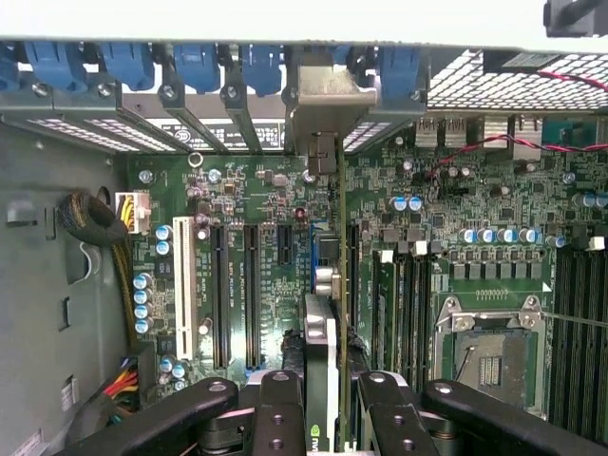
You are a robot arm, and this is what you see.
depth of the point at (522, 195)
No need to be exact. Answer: The camera is 24 cm from the point at (522, 195).
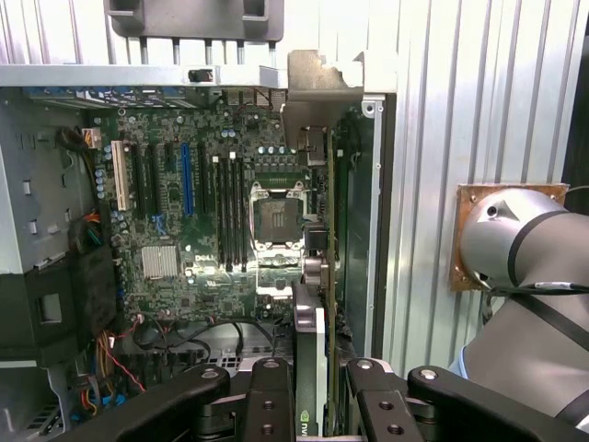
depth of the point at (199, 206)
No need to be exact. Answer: The camera is 47 cm from the point at (199, 206).
